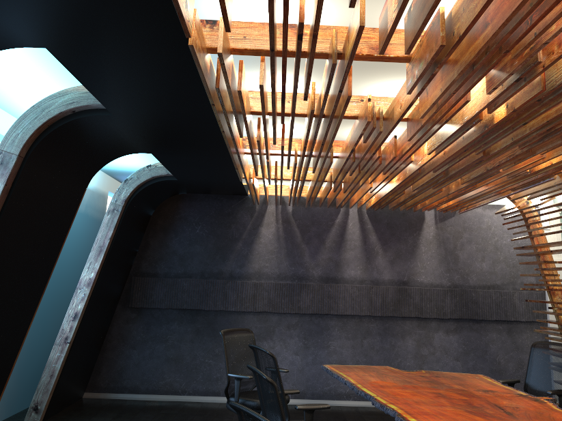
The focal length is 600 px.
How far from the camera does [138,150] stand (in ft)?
20.7

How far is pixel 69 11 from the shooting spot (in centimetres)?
293

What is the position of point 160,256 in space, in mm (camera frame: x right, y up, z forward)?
(-1882, -693, 9638)

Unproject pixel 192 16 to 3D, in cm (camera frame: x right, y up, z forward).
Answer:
(-44, 96, 288)

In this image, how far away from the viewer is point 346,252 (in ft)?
31.7

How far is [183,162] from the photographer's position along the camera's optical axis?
6.87m

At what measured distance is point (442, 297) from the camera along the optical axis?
9.57 m

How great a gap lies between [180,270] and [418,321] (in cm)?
377

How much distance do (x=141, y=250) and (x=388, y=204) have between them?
3914mm

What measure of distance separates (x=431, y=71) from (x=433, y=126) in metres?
1.16

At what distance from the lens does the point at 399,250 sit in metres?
9.66

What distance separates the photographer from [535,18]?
8.23 ft

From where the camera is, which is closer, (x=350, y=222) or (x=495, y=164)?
(x=495, y=164)

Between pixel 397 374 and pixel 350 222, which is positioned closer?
pixel 397 374

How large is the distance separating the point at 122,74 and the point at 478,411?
3770 mm

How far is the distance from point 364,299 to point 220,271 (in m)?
2.28

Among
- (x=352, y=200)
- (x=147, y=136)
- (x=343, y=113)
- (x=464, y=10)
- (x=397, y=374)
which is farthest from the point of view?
(x=352, y=200)

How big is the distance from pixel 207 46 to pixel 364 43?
3.08 feet

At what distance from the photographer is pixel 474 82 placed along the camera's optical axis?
3358 millimetres

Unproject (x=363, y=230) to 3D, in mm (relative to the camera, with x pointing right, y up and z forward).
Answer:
(1324, -308, 9694)

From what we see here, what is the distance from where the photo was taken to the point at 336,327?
953 cm

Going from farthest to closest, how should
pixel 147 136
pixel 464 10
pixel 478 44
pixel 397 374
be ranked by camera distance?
pixel 397 374, pixel 147 136, pixel 478 44, pixel 464 10

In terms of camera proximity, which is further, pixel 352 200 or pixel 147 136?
pixel 352 200
